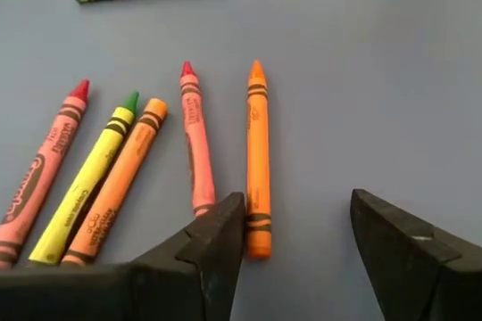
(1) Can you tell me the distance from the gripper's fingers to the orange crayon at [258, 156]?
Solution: around 1.0 in
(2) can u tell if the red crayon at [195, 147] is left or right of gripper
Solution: left
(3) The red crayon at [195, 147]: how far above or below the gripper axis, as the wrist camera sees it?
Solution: up 0.8 in
